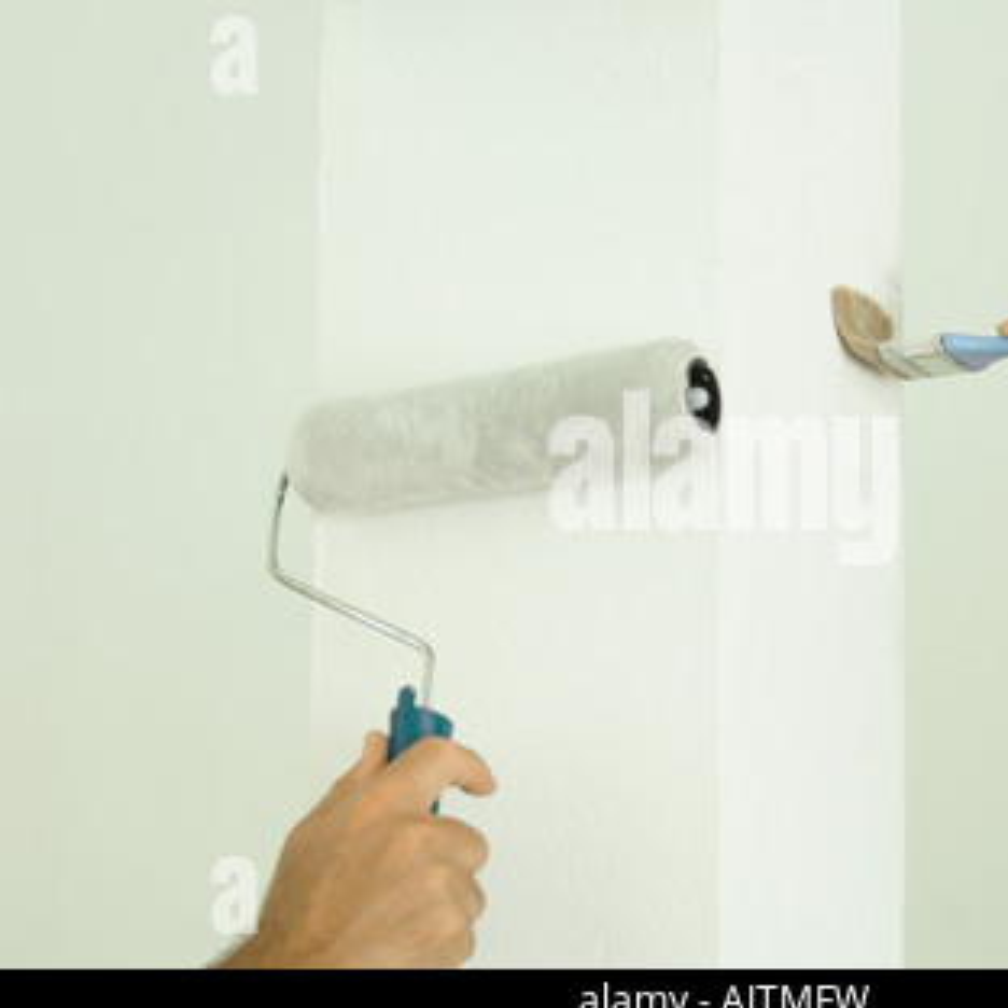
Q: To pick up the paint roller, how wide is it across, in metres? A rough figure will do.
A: 0.3
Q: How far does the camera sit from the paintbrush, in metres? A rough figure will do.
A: 1.3
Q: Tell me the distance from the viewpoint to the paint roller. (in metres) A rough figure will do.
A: 1.2
